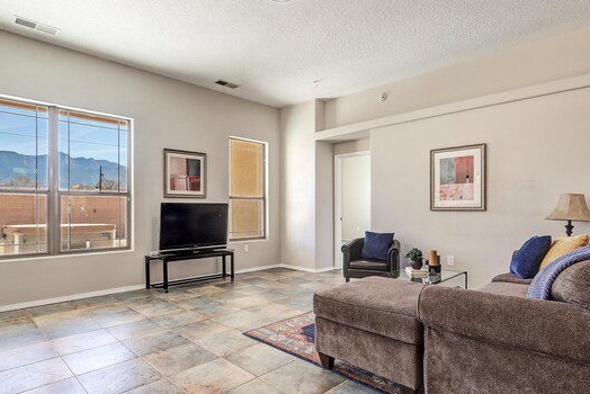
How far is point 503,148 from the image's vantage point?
4344 mm

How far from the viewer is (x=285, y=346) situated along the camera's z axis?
283cm

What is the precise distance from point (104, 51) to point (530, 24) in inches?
189

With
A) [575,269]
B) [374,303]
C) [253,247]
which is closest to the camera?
[575,269]

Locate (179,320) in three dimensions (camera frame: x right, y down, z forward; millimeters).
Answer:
(-1159, 1238, 3493)

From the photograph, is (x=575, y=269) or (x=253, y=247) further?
(x=253, y=247)

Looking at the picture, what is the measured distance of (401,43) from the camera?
4198 mm

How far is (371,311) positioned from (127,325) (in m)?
2.46

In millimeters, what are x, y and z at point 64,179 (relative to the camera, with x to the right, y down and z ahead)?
(-2847, -212, 4327)

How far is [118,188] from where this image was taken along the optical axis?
4.78 m

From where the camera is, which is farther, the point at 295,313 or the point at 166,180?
the point at 166,180

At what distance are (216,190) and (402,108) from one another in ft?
10.3

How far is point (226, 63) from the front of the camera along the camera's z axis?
474cm

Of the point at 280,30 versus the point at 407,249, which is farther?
the point at 407,249

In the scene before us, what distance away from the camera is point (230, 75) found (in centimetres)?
516

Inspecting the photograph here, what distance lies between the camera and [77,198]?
14.6 ft

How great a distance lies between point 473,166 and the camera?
180 inches

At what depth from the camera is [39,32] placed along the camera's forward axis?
3859 mm

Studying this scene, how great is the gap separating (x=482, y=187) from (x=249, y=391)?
3.74m

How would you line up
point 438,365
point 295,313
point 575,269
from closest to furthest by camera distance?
1. point 575,269
2. point 438,365
3. point 295,313

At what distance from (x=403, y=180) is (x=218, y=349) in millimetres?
3591

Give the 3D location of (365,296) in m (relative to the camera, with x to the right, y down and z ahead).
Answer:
(0.44, 0.63, 2.23)

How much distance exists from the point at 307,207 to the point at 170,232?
244cm
